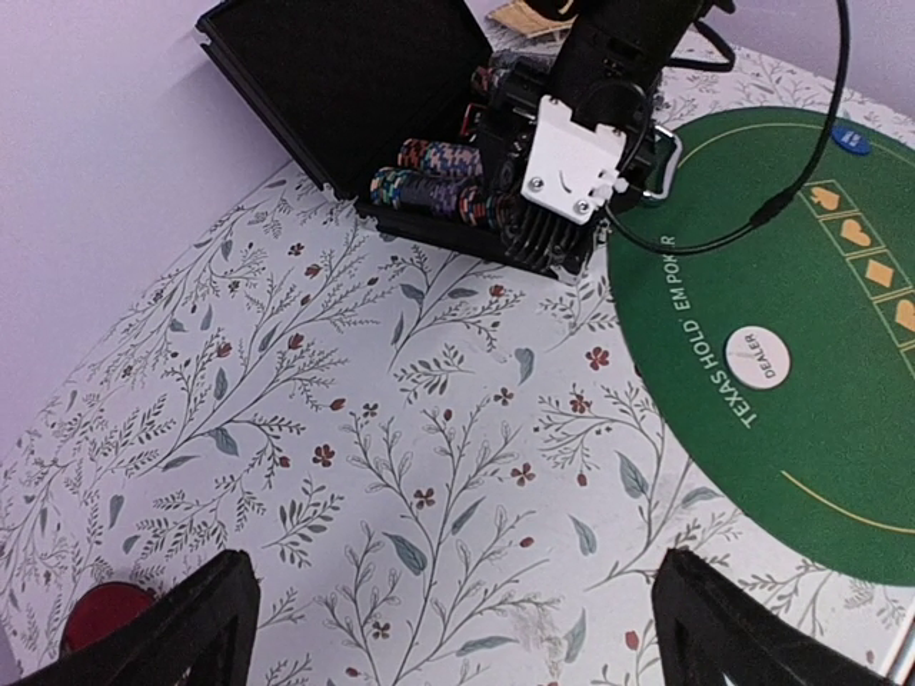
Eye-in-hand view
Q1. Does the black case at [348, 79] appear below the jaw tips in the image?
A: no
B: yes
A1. A

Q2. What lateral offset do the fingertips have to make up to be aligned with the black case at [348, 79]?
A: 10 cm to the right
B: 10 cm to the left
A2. B

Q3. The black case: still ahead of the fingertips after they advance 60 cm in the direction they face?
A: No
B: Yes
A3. A

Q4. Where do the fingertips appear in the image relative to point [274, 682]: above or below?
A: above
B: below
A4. A

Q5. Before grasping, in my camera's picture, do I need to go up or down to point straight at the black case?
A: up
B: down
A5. A

